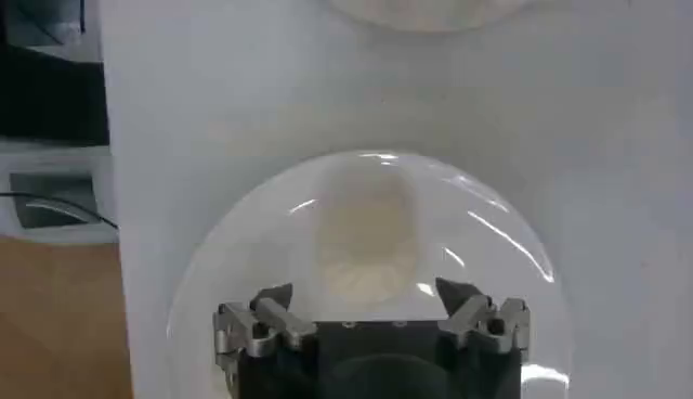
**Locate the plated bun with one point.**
(366, 243)

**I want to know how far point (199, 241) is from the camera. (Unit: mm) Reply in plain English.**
Close to 289 mm.

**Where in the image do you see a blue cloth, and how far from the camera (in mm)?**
I don't see the blue cloth anywhere in the frame.

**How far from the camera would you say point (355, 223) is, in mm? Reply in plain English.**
Maybe 285 mm.

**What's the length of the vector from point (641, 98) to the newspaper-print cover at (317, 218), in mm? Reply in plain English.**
I don't see the newspaper-print cover anywhere in the frame.

